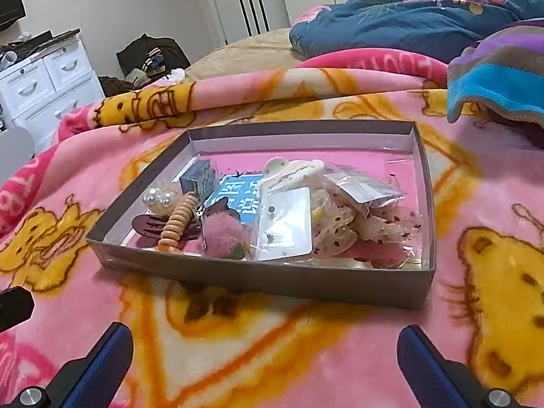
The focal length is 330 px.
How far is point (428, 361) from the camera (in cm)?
8.7
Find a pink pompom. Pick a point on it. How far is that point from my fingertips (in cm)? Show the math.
Where the fingertips would meet: at (268, 327), depth ≈ 12.9 cm
Pink pompom: at (224, 235), depth ≈ 26.3 cm
Ahead = object depth - fingertip depth = 26.3 - 12.9 = 13.4 cm
Right of the fingertips ≈ -3.4 cm
Down from the fingertips ≈ -3.8 cm
Straight-line distance = √(ahead² + right² + down²) = √(13.4² + (-3.4)² + (-3.8)²) = 14.3 cm
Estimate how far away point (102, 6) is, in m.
1.663
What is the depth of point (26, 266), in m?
0.338
